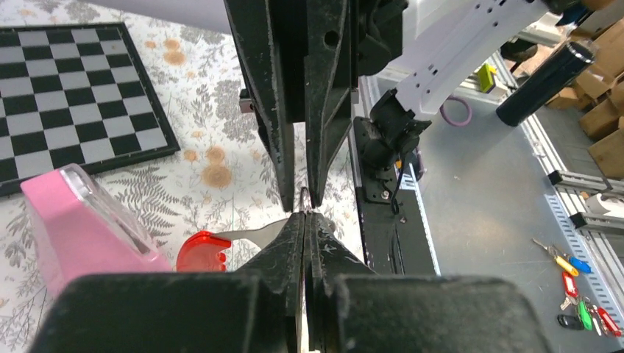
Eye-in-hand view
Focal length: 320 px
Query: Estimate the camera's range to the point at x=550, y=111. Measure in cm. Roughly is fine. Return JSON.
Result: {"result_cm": 266}
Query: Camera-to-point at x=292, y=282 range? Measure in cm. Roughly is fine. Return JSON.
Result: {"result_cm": 7}
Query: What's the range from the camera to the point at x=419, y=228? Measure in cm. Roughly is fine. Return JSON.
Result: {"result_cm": 55}
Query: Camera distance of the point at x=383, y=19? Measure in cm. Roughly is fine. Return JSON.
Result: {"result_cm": 27}
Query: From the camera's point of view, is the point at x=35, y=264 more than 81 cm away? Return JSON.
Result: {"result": false}
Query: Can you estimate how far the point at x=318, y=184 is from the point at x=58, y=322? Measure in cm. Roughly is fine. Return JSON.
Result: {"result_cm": 12}
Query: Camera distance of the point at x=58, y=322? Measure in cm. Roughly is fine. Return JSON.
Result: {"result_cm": 3}
